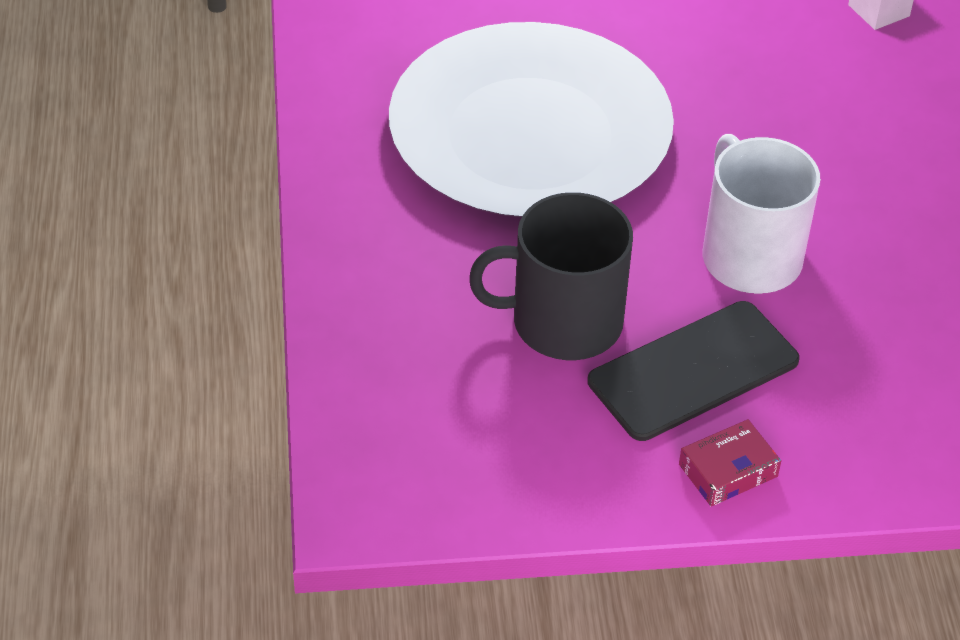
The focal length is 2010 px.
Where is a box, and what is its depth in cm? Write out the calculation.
Location: (729, 462)
Opposite edges: (691, 479), (768, 444)
Size in pixels = √((768 − 691)² + (479 − 444)²) = 85 px
True size ≈ 6.4 cm
Distance = focal length × true size / size in pixels = 2010 × 6.4 / 85 = 151.3 cm
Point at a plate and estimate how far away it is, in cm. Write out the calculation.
Location: (530, 116)
Opposite edges: (393, 138), (666, 94)
Size in pixels = √((666 − 393)² + (138 − 94)²) = 277 px
True size ≈ 24.3 cm
Distance = focal length × true size / size in pixels = 2010 × 24.3 / 277 = 176.3 cm
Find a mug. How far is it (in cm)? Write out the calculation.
Location: (559, 297)
Opposite edges: (517, 329), (627, 219)
Size in pixels = √((627 − 517)² + (329 − 219)²) = 156 px
True size ≈ 12.5 cm
Distance = focal length × true size / size in pixels = 2010 × 12.5 / 156 = 161.1 cm
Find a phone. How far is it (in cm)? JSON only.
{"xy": [692, 370], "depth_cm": 156.4}
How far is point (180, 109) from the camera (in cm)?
285.4
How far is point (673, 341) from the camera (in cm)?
158.4
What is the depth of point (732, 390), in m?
1.552
